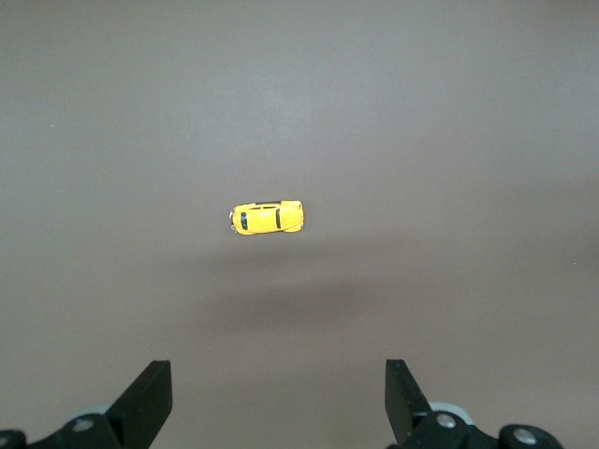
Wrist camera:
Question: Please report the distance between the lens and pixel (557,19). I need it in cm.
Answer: 52.8 cm

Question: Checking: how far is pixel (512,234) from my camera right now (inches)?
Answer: 22.8 in

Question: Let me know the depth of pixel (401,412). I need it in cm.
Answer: 12.4 cm

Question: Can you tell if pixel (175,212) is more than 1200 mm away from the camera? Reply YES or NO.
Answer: NO

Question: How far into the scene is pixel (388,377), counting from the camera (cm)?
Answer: 15.1 cm

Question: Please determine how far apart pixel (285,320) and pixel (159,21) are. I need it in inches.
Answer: 19.0 in

